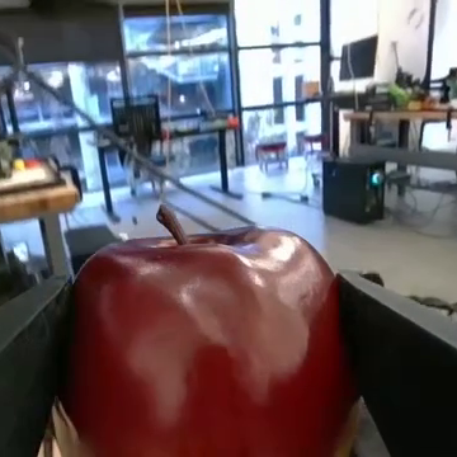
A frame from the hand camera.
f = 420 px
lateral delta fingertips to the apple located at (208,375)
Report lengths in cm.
0.4 cm to the left
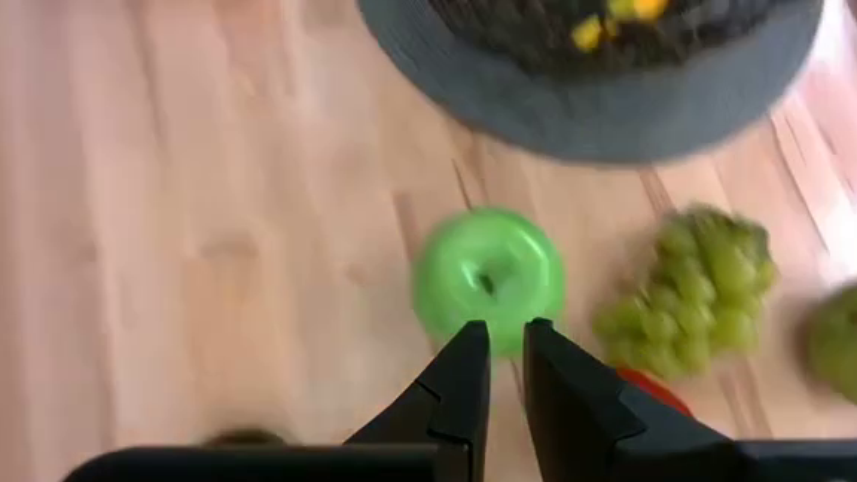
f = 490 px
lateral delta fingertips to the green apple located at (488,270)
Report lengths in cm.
0.2 cm to the left
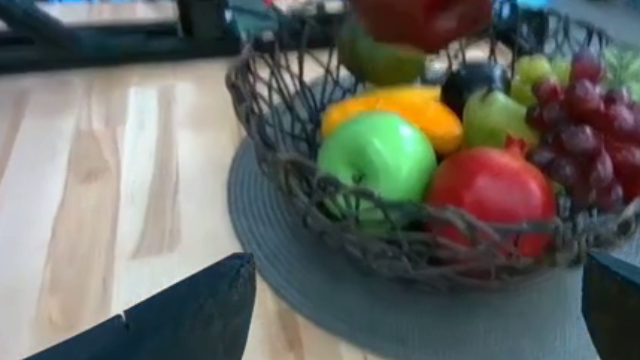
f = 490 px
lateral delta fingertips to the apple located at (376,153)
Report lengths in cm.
1.4 cm to the left
